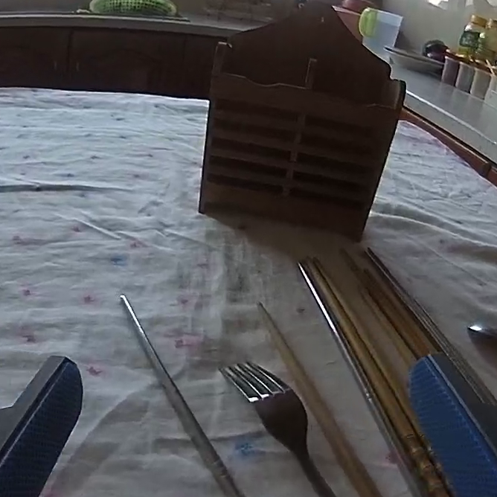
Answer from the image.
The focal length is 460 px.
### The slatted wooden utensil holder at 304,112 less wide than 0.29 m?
yep

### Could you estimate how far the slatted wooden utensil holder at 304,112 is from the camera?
0.365 m

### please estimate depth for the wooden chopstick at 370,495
0.187 m

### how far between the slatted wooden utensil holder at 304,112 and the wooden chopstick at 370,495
0.285 m

